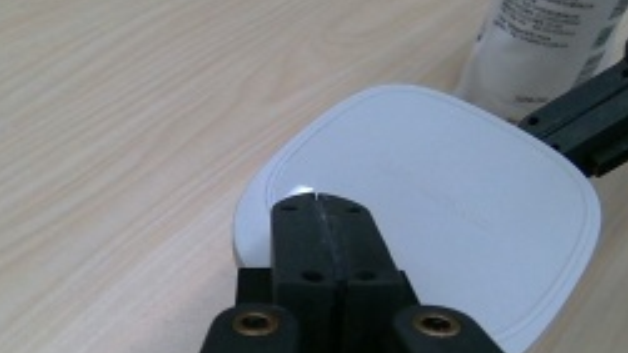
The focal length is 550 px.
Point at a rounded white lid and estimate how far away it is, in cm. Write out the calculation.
Pixel: (451, 211)
Endpoints: (254, 179), (593, 246)
Size in pixels = sqrt((593 - 254)**2 + (246 - 179)**2) = 346 px
True size ~ 7.4 cm
Depth = focal length * true size / size in pixels = 550 * 7.4 / 346 = 11.8 cm
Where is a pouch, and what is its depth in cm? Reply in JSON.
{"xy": [564, 13], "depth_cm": 27.6}
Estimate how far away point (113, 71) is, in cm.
33.5
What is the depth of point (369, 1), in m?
0.41
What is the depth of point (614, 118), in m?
0.15
